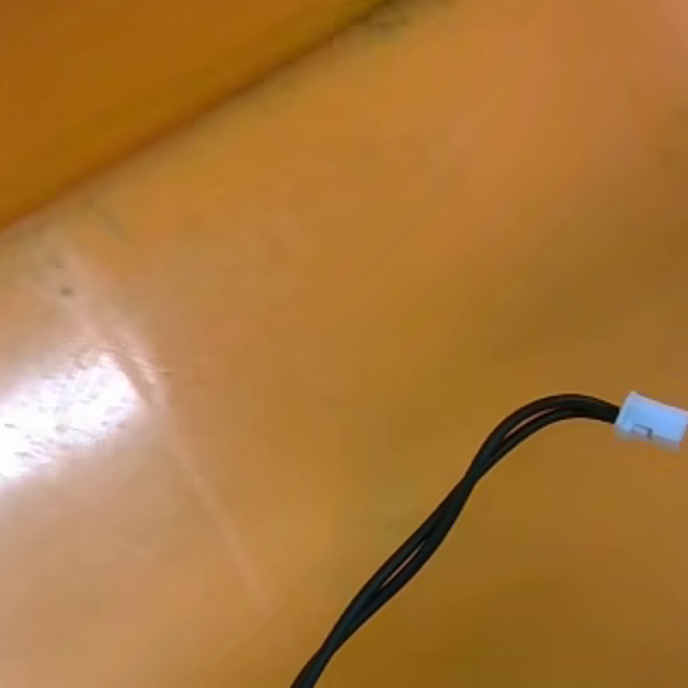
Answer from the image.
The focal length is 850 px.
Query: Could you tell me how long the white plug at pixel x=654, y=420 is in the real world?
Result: 0.5 inches
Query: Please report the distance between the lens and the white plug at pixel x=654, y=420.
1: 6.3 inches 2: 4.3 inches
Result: 1
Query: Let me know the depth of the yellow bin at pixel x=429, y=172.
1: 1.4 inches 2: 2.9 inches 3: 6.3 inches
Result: 3
